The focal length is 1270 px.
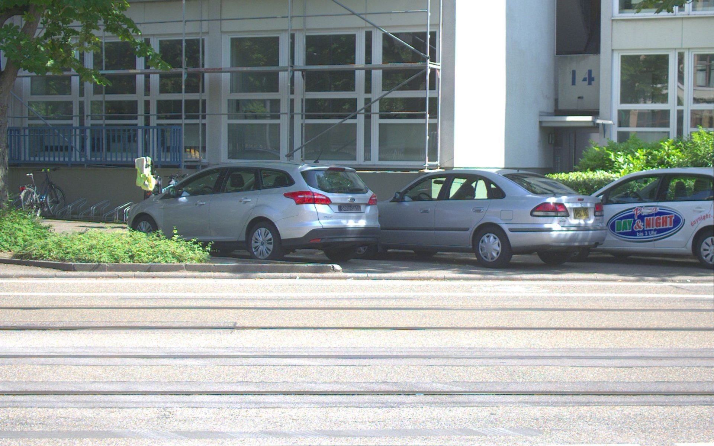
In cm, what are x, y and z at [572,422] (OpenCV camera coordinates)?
(131, 123, 769)

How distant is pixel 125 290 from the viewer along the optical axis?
1510 cm

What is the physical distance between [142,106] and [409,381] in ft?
86.6

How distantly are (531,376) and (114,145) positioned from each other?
21537 mm

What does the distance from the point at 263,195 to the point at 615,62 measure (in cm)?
1605

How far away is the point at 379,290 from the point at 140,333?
4.64 meters

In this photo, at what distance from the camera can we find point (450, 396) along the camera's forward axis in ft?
27.2

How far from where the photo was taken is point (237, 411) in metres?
7.88

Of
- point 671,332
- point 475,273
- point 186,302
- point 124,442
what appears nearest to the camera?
point 124,442

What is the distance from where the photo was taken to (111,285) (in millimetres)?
15744

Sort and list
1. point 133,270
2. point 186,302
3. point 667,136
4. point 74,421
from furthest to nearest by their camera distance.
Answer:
point 667,136 > point 133,270 > point 186,302 > point 74,421

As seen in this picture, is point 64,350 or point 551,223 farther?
point 551,223

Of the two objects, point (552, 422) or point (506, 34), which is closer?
point (552, 422)

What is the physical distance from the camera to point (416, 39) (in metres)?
29.5

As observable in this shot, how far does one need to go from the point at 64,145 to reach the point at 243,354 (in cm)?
2188

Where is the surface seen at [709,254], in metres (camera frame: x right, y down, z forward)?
(5.08, 0.51, 18.24)

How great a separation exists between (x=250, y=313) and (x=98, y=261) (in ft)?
15.7

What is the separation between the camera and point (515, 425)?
7.45 metres

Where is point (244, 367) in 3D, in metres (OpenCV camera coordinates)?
(-0.81, 1.09, 9.34)

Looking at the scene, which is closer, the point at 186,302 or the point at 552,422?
the point at 552,422

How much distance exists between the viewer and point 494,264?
18259 millimetres

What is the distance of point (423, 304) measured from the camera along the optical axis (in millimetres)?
13599

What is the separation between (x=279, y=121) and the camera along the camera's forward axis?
30.2 m
